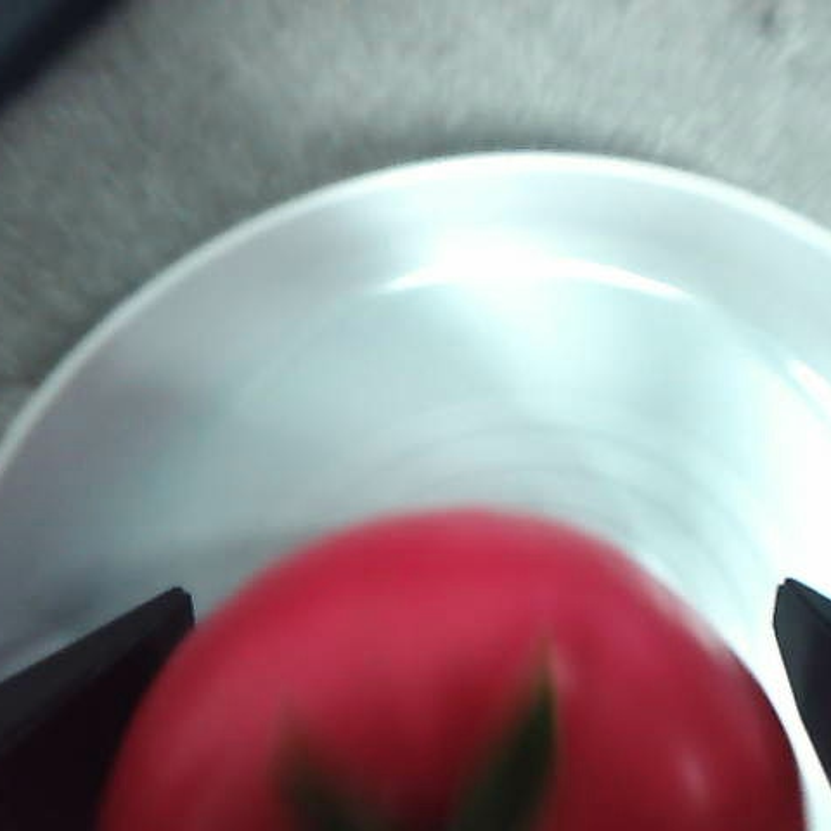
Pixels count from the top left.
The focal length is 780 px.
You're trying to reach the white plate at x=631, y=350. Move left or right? The answer is right.
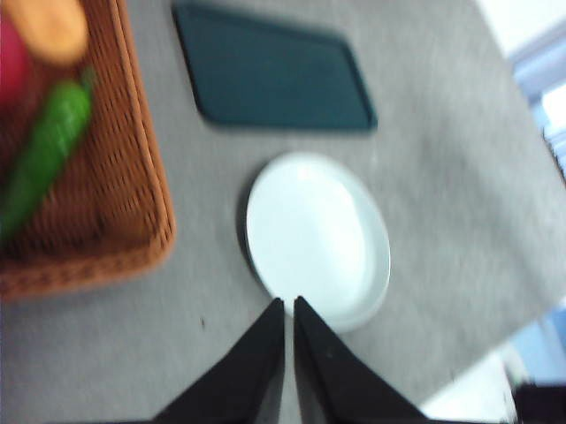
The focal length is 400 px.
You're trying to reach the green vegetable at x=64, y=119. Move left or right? The answer is left.
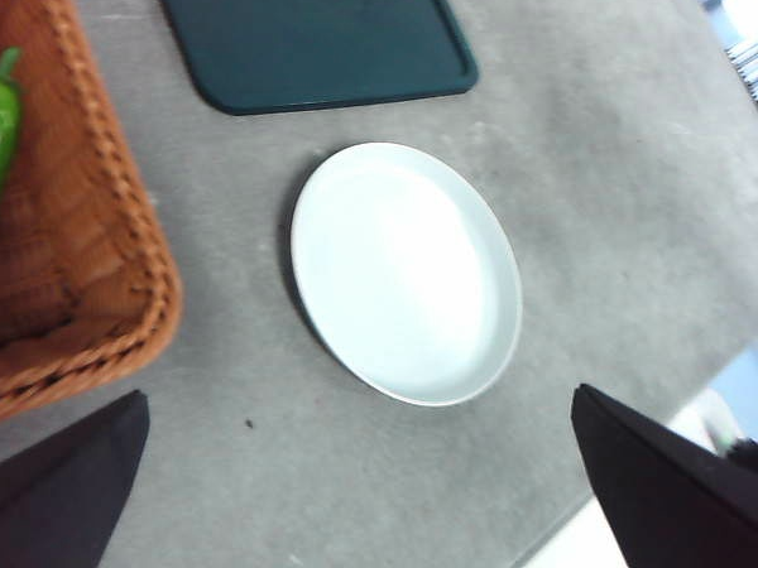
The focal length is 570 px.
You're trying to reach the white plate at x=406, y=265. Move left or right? The answer is right.
